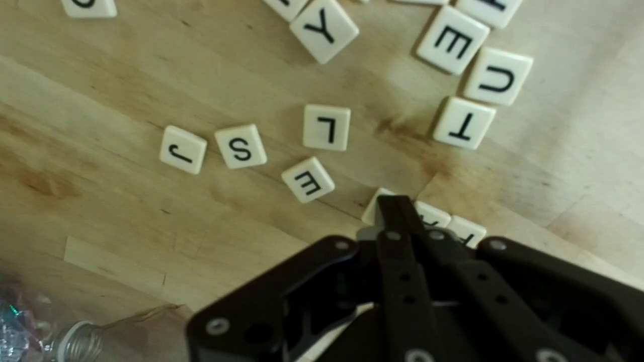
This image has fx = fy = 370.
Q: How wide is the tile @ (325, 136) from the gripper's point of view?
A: Roughly 1.9 centimeters.
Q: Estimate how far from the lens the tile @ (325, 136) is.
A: Roughly 15.5 centimeters.
